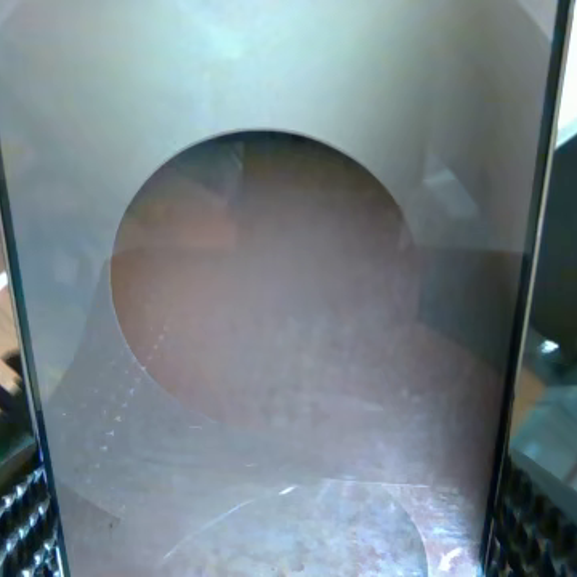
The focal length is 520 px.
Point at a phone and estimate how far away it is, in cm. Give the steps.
Position in the image: (270, 161)
Opposite edges: (12, 287), (528, 287)
Span in the image = 528 - 12 = 516 px
True span: about 8.1 cm
Distance from the camera = focal length * true span / span in the image = 520 * 8.1 / 516 = 8.2 cm
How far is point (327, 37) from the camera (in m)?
0.071
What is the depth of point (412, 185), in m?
0.077
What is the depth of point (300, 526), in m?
0.095
